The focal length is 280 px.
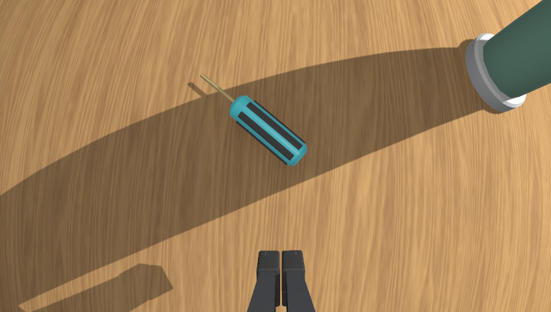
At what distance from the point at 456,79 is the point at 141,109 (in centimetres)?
29.7

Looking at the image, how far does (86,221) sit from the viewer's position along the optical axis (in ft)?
0.640

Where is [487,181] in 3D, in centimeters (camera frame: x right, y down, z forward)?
(20.9, 2.5, 22.3)

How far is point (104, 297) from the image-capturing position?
0.186 m

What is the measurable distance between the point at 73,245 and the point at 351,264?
23.4 cm

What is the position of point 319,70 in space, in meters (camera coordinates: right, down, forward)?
(0.037, -0.072, 0.228)

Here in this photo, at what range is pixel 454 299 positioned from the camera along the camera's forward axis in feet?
0.666

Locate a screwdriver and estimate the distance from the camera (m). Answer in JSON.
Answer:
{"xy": [264, 127], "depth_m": 0.196}

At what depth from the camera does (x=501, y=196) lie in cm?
22.2

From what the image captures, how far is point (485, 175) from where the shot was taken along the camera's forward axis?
22.4 centimetres

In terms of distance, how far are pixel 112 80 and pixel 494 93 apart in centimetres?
36.4

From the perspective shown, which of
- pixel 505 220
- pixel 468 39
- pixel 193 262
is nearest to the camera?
pixel 193 262

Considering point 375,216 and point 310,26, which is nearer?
point 375,216

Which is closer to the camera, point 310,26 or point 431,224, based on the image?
point 431,224

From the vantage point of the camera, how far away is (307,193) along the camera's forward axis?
0.211 meters

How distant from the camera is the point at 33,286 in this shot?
179 mm

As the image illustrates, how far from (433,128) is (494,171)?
88 mm

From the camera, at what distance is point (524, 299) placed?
206mm
